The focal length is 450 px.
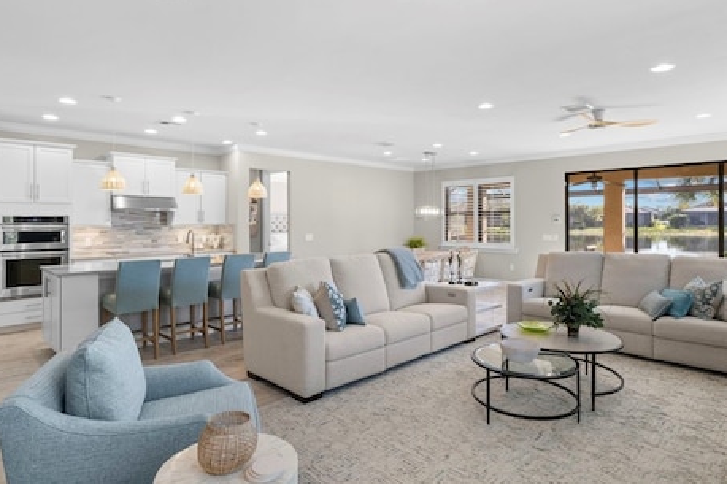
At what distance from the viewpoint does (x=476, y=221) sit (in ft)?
32.0

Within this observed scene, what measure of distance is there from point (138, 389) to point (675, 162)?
792 cm

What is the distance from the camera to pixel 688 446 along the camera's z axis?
2.60m

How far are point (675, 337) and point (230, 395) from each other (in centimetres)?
377

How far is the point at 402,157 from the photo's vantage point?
9102 millimetres

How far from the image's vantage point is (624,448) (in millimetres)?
2596

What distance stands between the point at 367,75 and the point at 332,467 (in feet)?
10.0

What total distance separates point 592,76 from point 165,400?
4045 millimetres

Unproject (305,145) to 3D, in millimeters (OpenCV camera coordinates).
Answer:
(-955, -1632, 7567)

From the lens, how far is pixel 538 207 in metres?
8.60

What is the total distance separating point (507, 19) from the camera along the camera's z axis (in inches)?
110

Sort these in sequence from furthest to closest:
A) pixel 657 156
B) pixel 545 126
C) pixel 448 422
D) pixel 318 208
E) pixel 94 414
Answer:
pixel 318 208 > pixel 657 156 > pixel 545 126 > pixel 448 422 > pixel 94 414

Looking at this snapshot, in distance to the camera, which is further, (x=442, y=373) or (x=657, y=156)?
(x=657, y=156)

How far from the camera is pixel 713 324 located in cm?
374

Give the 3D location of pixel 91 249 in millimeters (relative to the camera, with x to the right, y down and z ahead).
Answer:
(-3927, 106, 6731)

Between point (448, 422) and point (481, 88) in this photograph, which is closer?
point (448, 422)

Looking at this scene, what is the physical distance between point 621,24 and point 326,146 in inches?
214

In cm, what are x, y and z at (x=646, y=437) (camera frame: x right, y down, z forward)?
(174, 120, 272)

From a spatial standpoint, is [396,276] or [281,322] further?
[396,276]

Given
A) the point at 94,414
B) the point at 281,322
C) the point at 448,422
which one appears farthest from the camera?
the point at 281,322

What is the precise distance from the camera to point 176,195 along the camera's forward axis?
717 centimetres

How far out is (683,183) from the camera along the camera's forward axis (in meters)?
6.96

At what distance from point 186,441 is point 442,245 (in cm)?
900
